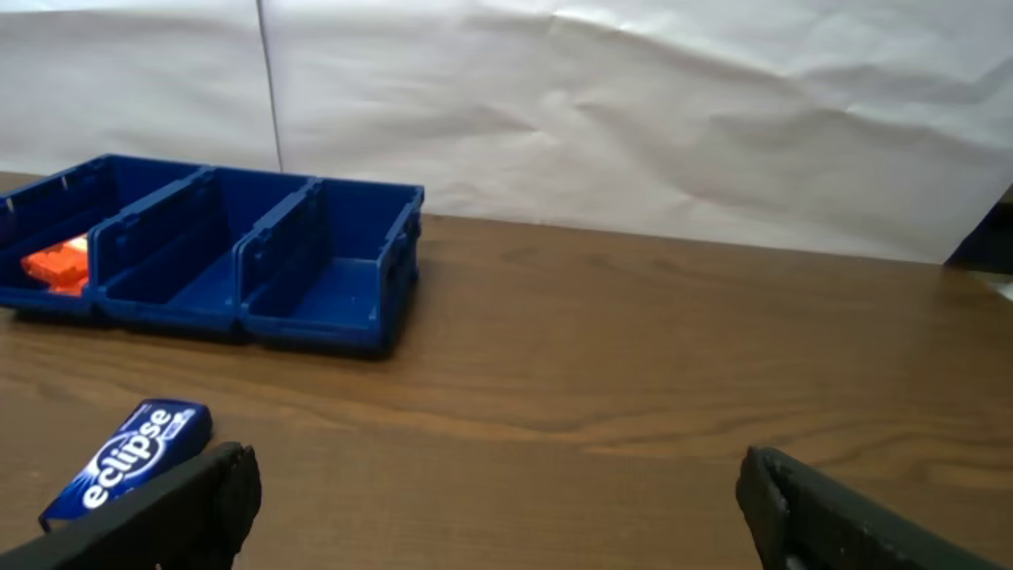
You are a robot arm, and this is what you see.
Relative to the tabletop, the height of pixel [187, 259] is 2.4 centimetres.
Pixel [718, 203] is 5.0 centimetres above the tabletop.
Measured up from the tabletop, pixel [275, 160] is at 5.0 centimetres.
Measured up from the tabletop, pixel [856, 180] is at 9.3 centimetres.
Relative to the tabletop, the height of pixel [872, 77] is 19.5 centimetres.
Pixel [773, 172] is 9.2 centimetres above the tabletop.
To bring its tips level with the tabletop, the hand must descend 16.7 centimetres.
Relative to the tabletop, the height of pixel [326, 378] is 0.0 centimetres.
